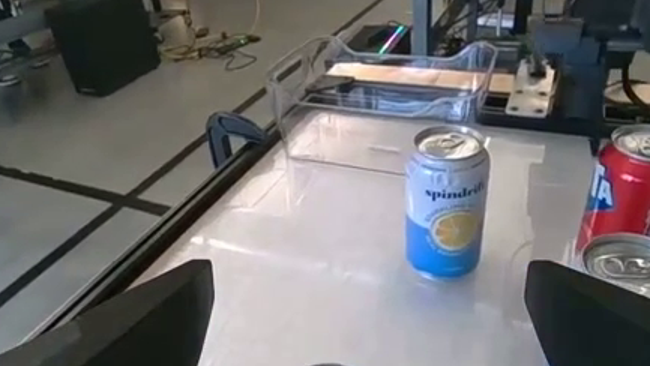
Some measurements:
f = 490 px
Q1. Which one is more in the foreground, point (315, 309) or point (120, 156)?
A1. Point (315, 309).

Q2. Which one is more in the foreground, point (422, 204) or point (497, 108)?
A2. Point (422, 204).

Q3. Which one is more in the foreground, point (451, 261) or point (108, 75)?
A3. Point (451, 261).

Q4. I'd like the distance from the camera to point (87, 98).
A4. 135.5 inches.

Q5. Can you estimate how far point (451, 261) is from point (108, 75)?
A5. 142.4 inches.

